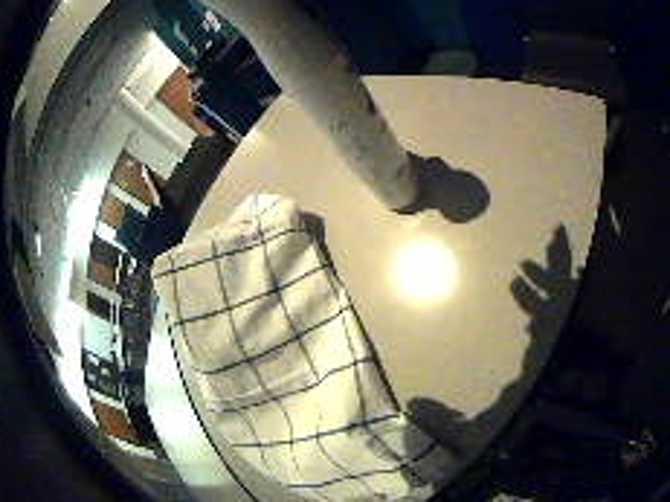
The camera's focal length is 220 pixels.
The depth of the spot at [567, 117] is 12 cm.
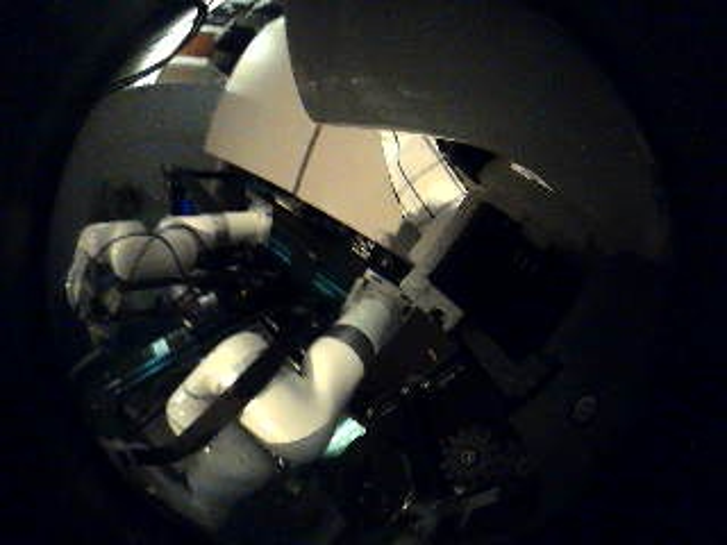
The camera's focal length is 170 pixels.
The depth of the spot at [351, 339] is 26 cm.
